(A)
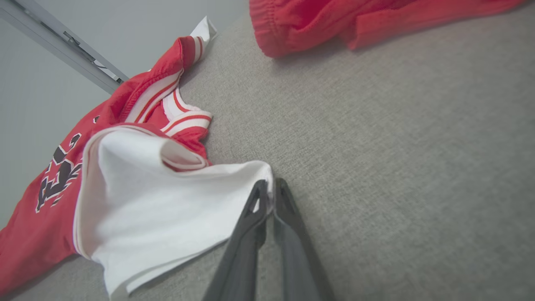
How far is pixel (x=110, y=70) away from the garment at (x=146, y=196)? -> It's about 0.593 m.
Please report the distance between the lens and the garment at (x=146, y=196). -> Around 0.110 m.
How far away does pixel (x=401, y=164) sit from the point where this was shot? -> Somewhere near 0.077 m.
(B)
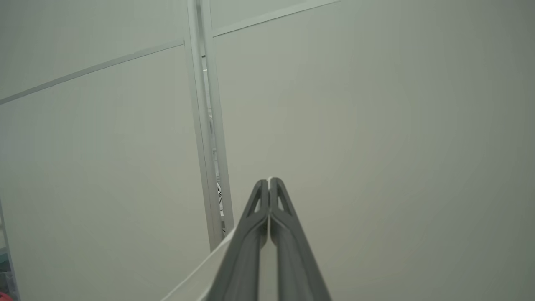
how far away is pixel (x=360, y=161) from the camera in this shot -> Approximately 0.468 m.
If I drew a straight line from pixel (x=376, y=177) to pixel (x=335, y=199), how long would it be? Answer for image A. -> Just about 0.018 m.
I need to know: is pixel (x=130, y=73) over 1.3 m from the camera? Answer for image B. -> no
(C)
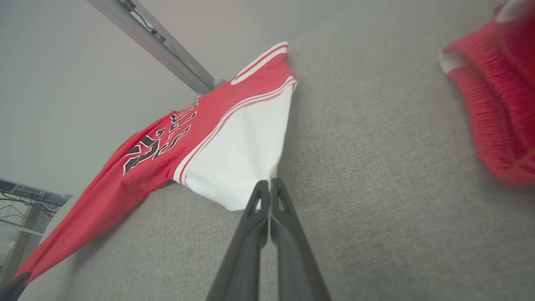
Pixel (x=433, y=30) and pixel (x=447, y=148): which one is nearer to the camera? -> Pretty sure it's pixel (x=447, y=148).
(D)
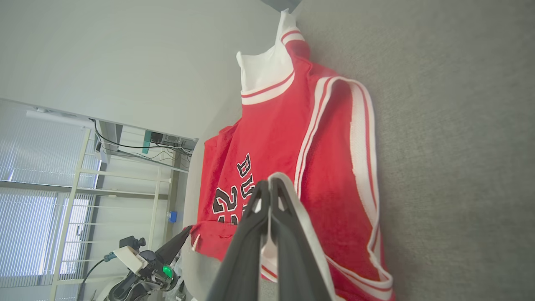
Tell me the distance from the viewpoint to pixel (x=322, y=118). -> It's about 0.191 m away.
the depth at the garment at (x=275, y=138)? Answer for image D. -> About 0.240 m from the camera.
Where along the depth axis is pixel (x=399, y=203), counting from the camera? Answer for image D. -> It's roughly 0.130 m from the lens.
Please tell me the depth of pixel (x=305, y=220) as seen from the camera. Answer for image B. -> The camera is 0.495 m from pixel (x=305, y=220).
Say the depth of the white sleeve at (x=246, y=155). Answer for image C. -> I'd estimate 0.153 m.
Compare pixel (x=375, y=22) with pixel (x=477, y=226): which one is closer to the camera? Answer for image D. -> Closer: pixel (x=477, y=226)
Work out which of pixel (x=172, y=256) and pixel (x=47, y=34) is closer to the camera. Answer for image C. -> Going with pixel (x=172, y=256).
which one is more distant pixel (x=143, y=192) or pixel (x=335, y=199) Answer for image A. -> That's pixel (x=143, y=192).
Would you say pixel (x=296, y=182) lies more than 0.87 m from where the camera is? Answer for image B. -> no
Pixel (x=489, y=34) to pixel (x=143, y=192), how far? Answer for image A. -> Estimated: 0.181 m.
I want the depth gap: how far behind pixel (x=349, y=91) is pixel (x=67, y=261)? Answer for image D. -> It's 1.696 m farther away.
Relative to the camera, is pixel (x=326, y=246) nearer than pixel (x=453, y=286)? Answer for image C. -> no
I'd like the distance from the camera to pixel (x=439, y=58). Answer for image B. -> Depth: 0.433 m.
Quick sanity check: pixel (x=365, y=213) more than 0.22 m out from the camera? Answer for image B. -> yes
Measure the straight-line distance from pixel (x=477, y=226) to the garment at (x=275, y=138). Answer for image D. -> Estimated: 0.179 m.
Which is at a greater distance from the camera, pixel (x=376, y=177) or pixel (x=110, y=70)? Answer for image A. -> Pixel (x=110, y=70) is deeper.
